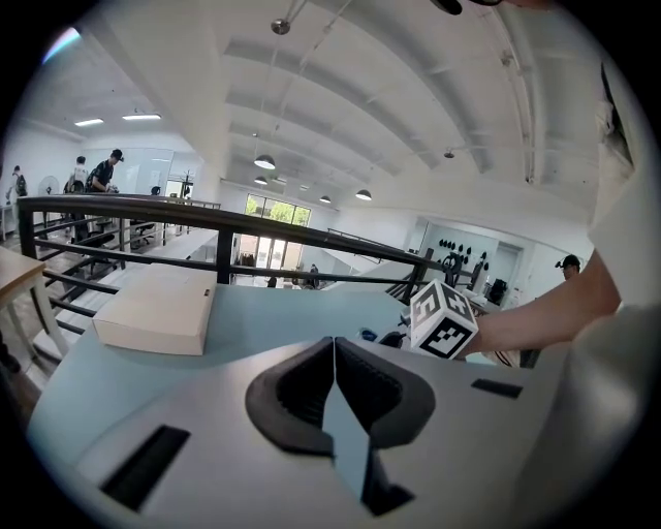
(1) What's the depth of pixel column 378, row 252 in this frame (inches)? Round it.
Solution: 38 inches
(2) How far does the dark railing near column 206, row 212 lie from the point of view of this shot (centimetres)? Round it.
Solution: 48 centimetres
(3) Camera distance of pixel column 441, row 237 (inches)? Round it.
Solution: 197 inches
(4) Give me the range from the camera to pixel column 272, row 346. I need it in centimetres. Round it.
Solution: 32 centimetres
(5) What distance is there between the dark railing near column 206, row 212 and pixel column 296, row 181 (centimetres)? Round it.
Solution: 625 centimetres
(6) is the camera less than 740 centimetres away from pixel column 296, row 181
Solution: Yes
